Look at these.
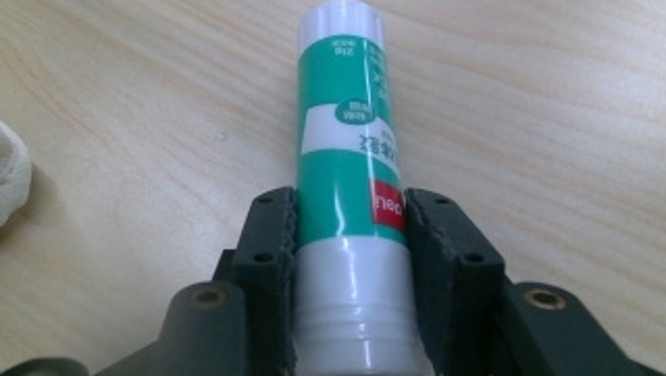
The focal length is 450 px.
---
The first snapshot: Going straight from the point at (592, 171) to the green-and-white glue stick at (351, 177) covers 81 millimetres.
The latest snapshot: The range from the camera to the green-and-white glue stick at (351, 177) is 92 millimetres.
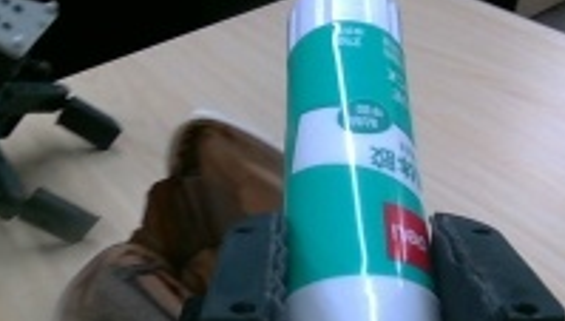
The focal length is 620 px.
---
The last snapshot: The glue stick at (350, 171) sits 107 millimetres from the camera.
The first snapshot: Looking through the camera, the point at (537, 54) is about 154 millimetres away.
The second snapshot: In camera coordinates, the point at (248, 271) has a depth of 85 millimetres.
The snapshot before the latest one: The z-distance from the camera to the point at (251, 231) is 81 millimetres.
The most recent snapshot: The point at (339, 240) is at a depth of 95 millimetres.
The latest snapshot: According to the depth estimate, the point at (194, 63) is 543 millimetres from the camera.
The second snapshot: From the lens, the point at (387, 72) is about 140 millimetres away.
